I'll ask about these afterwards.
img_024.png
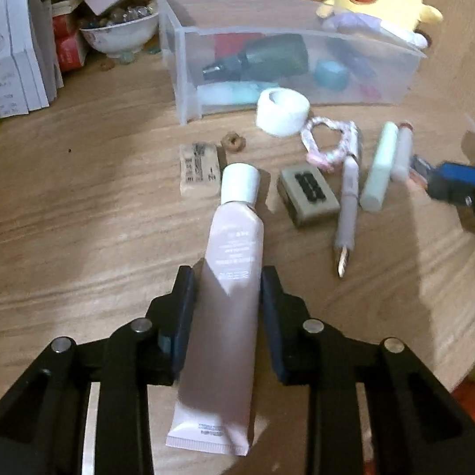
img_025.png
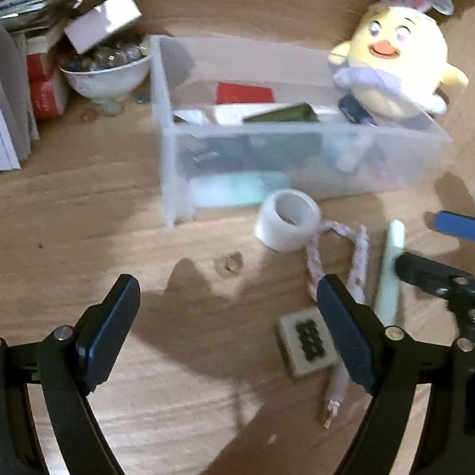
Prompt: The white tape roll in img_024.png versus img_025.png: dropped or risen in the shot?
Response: risen

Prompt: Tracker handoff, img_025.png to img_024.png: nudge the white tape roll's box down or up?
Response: up

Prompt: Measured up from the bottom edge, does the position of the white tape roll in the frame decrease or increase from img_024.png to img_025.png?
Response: decrease

